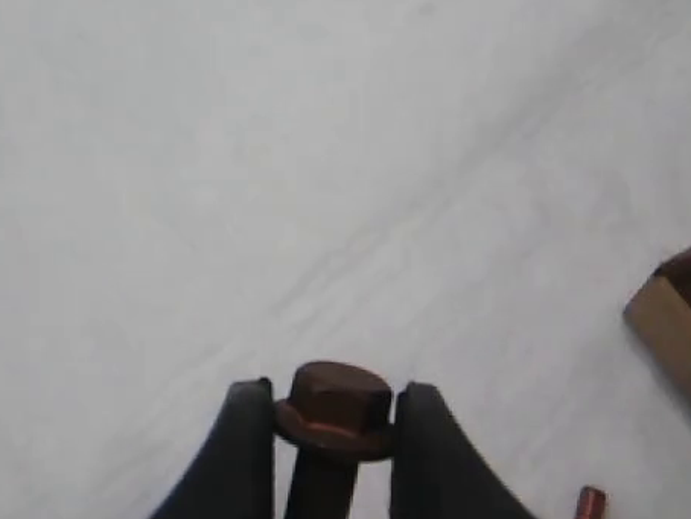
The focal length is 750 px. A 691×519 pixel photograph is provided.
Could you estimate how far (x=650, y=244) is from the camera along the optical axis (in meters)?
0.293

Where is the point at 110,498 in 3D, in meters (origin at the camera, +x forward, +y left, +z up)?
(0.300, 0.092, -0.093)

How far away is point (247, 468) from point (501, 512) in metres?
0.029

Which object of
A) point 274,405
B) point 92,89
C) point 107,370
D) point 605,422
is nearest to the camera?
point 274,405

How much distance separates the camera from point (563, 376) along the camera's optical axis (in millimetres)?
286

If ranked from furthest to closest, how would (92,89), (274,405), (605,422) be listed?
(92,89)
(605,422)
(274,405)

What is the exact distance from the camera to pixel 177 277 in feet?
1.050

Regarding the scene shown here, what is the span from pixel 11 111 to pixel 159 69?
2.97 inches

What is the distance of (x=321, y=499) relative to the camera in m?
0.102

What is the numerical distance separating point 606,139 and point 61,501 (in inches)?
10.32

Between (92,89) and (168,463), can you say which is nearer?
(168,463)

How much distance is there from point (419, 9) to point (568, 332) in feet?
0.515

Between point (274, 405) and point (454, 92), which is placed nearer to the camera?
point (274, 405)

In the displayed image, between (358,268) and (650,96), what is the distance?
0.139 metres

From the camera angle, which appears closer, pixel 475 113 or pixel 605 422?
pixel 605 422

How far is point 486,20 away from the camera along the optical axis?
1.078ft

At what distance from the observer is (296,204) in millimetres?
320

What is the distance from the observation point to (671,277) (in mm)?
267

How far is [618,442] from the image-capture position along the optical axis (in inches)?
10.92

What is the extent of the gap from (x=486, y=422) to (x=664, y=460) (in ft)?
0.203

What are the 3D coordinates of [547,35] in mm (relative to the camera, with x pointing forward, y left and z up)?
(322, -88, 97)

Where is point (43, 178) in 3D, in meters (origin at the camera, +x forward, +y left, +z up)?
(0.343, 0.140, 0.037)

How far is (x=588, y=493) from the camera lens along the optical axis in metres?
0.269
